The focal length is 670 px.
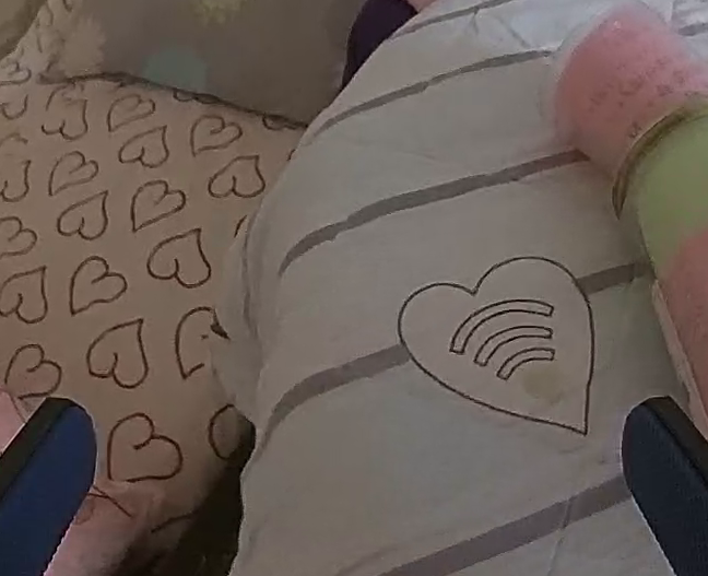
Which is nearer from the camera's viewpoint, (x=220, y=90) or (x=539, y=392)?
(x=539, y=392)

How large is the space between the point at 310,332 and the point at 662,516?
0.147 metres

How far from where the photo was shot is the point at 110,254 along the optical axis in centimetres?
84.0

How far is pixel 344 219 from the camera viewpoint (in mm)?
252

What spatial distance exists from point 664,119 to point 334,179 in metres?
0.131

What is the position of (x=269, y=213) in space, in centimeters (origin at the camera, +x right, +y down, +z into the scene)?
(-3.6, -3.1, 28.4)

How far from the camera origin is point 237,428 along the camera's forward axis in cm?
68.2

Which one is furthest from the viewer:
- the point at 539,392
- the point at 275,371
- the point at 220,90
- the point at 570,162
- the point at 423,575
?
the point at 220,90

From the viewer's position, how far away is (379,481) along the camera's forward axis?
19.0 centimetres

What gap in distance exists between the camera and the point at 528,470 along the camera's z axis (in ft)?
0.602

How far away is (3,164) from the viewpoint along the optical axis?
985 mm

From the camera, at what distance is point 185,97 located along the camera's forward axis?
1.034 m

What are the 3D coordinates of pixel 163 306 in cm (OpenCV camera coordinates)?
(-22.6, 2.5, 78.0)

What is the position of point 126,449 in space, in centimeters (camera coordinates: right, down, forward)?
(-23.8, 17.4, 67.0)

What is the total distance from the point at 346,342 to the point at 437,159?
0.090 m

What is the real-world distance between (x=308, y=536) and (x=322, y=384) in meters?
0.049

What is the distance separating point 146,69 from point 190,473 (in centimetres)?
70.2

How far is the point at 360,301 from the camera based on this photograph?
0.227m

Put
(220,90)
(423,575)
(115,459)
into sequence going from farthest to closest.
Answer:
(220,90) → (115,459) → (423,575)

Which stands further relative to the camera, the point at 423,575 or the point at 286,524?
the point at 286,524

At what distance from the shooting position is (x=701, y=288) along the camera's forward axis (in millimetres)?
163

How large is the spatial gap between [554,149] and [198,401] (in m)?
0.534

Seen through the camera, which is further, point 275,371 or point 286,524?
point 275,371
